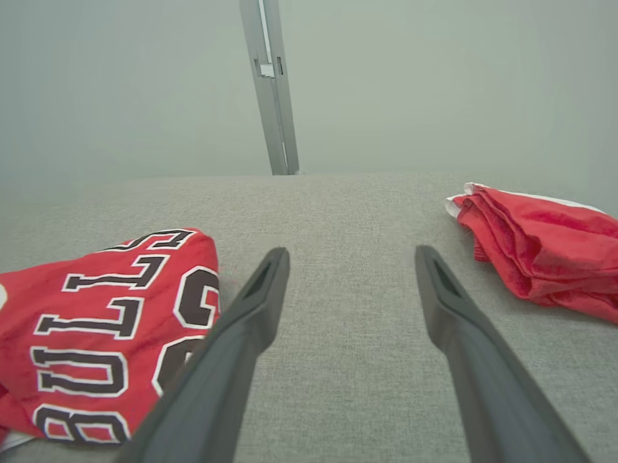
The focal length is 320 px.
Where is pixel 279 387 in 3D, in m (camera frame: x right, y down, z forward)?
(-0.018, 0.099, 0.206)

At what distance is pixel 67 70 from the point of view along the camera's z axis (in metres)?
0.785

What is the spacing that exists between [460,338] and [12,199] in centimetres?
69.6

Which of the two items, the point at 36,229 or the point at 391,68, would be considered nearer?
the point at 36,229

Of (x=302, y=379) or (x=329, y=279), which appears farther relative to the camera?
(x=329, y=279)

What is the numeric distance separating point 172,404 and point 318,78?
2.418ft

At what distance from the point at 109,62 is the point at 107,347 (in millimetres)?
792

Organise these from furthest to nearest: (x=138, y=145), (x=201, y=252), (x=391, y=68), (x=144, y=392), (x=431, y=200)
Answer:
(x=138, y=145) → (x=391, y=68) → (x=431, y=200) → (x=201, y=252) → (x=144, y=392)

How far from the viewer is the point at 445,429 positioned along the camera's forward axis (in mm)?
173

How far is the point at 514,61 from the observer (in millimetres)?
600

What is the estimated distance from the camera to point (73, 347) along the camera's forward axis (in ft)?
0.660

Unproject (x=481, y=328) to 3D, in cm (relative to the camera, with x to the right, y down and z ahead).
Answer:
(4.0, 2.3, 7.1)

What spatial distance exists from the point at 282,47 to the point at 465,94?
402mm

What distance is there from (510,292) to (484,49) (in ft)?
1.907

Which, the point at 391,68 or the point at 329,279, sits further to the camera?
the point at 391,68

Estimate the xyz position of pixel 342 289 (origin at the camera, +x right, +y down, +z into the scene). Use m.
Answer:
(0.028, 0.048, 0.263)

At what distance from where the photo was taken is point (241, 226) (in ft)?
1.184

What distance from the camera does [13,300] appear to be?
223 millimetres

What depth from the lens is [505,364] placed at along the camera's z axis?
0.063 meters

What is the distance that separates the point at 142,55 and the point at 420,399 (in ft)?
2.815

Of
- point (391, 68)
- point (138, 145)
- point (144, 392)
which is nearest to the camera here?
point (144, 392)

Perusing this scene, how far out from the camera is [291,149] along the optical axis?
2.630 ft

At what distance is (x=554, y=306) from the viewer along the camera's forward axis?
0.731 feet
